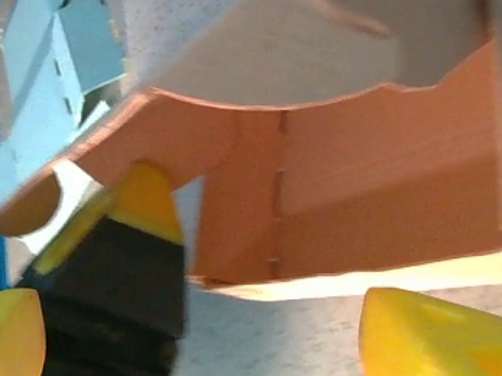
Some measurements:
How far does the hand have to reach forward to get level with the box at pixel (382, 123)?
(a) 23.1 centimeters (b) 7.7 centimeters (c) 4.4 centimeters (d) 13.3 centimeters
(d) 13.3 centimeters
Quick one: lateral offset from the jaws to the box?
(a) left 7.4 centimeters (b) right 7.4 centimeters
(b) right 7.4 centimeters
